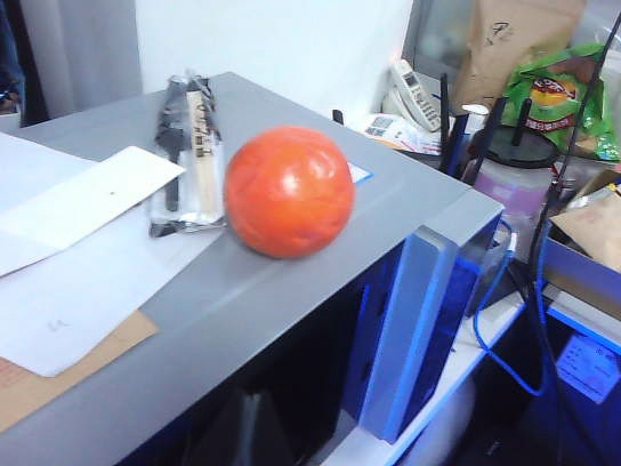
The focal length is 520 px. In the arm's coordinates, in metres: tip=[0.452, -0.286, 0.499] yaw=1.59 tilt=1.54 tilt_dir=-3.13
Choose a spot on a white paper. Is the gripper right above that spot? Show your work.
White paper: pixel (30, 249)
Spot straight below the gripper: below the image
Error right in the image ≈ -0.140 m
Error up in the image ≈ 0.172 m
Image right, in the arm's axes = (cos(yaw), sin(yaw)) = (cos(1.59), sin(1.59)) = (-0.019, 1.000)
Image up, in the arm's axes = (-sin(yaw), cos(yaw)) = (-1.000, -0.019)
Move = error right × image right + error up × image up = -0.140 × (-0.019, 1.000) + 0.172 × (-1.000, -0.019) = (-0.169, -0.143) m
Goal = tip + move = (0.452, -0.286) + (-0.169, -0.143) = (0.283, -0.429) m
Length of the move = √((-0.169)² + (-0.143)²) = 0.221 m
Lined up (within 0.02 m)? 0.221 ≥ 0.02, so no
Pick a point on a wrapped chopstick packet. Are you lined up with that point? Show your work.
Wrapped chopstick packet: pixel (186, 153)
Spot straight below the gripper: below the image
Error right in the image ≈ -0.074 m
Error up in the image ≈ 0.279 m
Image right, in the arm's axes = (cos(yaw), sin(yaw)) = (cos(1.59), sin(1.59)) = (-0.019, 1.000)
Image up, in the arm's axes = (-sin(yaw), cos(yaw)) = (-1.000, -0.019)
Move = error right × image right + error up × image up = -0.074 × (-0.019, 1.000) + 0.279 × (-1.000, -0.019) = (-0.278, -0.079) m
Goal = tip + move = (0.452, -0.286) + (-0.278, -0.079) = (0.174, -0.365) m
Length of the move = √((-0.278)² + (-0.079)²) = 0.289 m
Lined up (within 0.02 m)? 0.289 ≥ 0.02, so no
